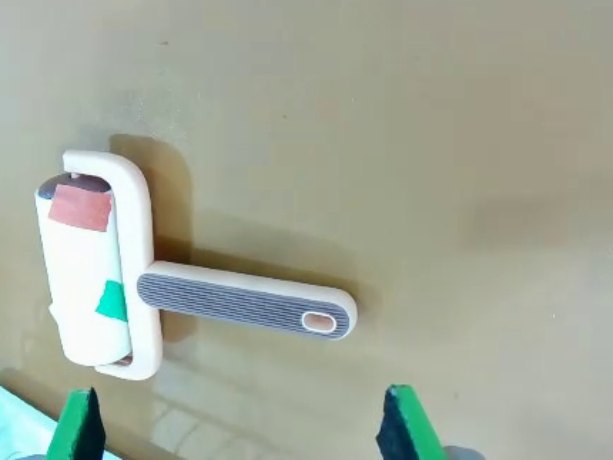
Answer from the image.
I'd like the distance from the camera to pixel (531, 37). ~7.1 in
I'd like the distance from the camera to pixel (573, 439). ~9.6 in
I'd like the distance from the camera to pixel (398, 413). ~5.1 in
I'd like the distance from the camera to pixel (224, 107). ~9.5 in
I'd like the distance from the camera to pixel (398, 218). ~9.2 in
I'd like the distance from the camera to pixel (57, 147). ~11.4 in
